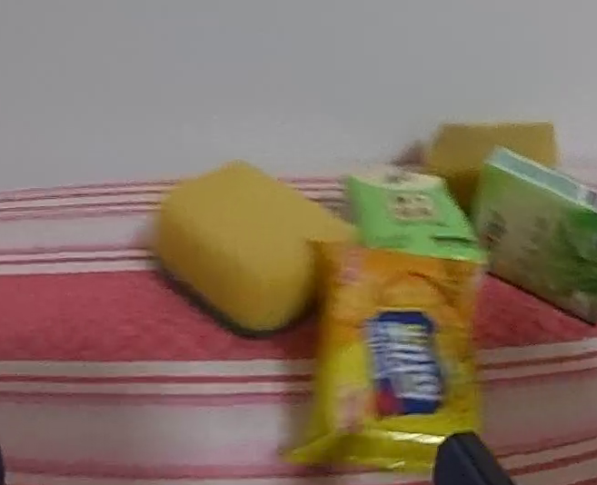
For this image, determine the depth of the red-and-white striped cloth at column 144, row 354. Roughly is fine. Say it as you would aloud.
One hundred ninety-five millimetres
Need to know how much deeper the spot at pixel column 185, row 300 is than the spot at pixel column 419, row 375. Roughly is fine. Say it as you would aloud.
Fifty-five millimetres
Is the spot at pixel column 515, row 449 more distant from the camera than 80 millimetres? Write 1 for yes and 0 for no.
1
Estimate the camera's range to the spot at pixel column 330, row 432. Roughly is fine. Say it as you would aloud.
One hundred fifty-four millimetres
Out of the spot at pixel column 409, row 223 and the spot at pixel column 491, row 441, which is closer in?
The spot at pixel column 491, row 441
depth from camera for the spot at pixel column 309, row 182
Roughly is fine. Say it as you would aloud.
Three hundred eleven millimetres
